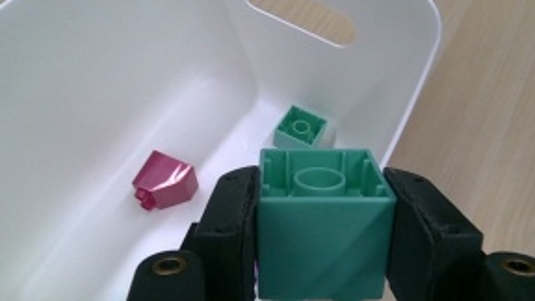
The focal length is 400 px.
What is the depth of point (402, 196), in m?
0.083
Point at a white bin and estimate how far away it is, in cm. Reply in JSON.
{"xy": [127, 62], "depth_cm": 27.0}
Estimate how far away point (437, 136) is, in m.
0.349
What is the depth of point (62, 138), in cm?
25.2
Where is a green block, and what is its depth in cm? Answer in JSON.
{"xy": [313, 209], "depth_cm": 8.5}
